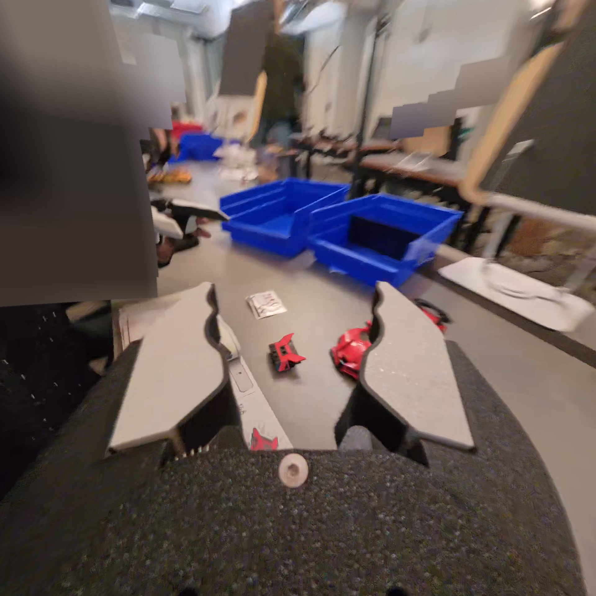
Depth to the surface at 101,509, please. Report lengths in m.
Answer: 0.047
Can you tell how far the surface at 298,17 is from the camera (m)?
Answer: 4.611
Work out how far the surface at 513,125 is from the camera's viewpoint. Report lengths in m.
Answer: 0.436
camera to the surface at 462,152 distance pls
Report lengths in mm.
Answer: 4041
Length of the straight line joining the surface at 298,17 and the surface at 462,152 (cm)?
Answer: 390.7
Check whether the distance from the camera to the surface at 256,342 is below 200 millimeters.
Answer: no
